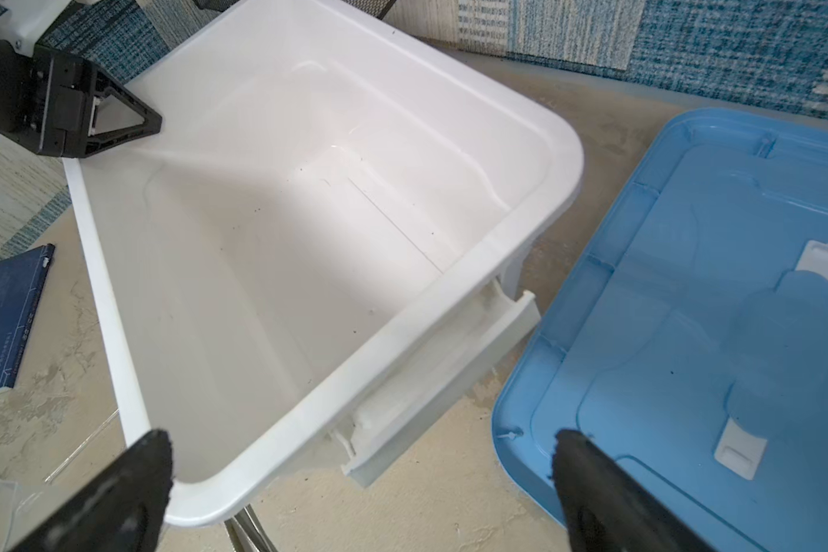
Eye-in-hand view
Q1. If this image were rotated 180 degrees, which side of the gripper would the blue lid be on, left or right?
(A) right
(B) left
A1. B

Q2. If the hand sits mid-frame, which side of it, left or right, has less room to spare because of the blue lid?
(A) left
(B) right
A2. B

